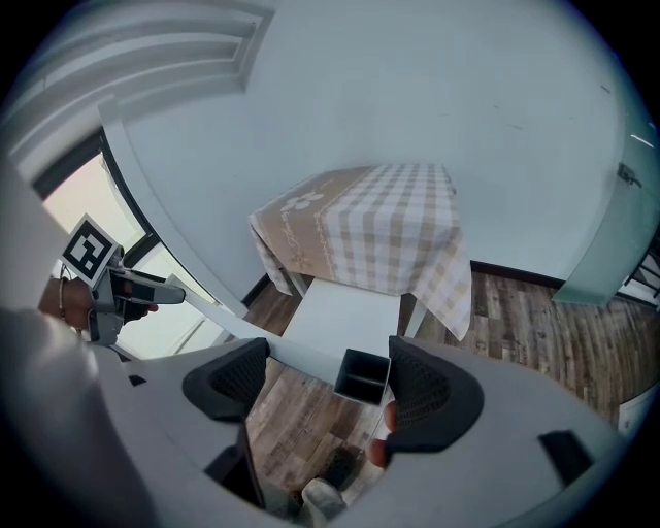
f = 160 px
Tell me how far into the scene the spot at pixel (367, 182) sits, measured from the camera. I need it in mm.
Approx. 587 mm.
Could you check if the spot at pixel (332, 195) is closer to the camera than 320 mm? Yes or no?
No.
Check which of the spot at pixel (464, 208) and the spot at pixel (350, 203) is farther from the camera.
The spot at pixel (464, 208).
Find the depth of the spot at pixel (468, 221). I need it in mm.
Approx. 753 mm.
